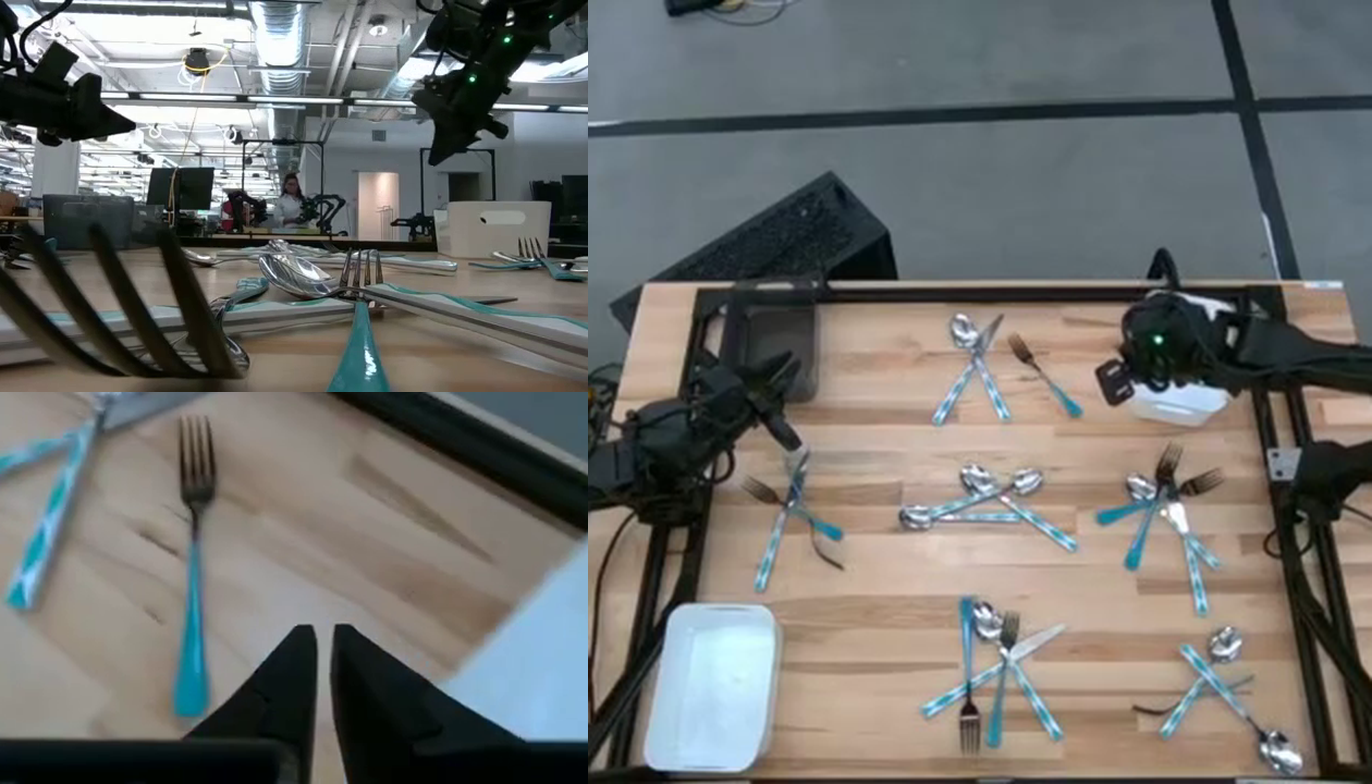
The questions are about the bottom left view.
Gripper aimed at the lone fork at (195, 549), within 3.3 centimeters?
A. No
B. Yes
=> A
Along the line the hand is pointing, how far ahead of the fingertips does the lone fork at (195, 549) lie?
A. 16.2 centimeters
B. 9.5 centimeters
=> A
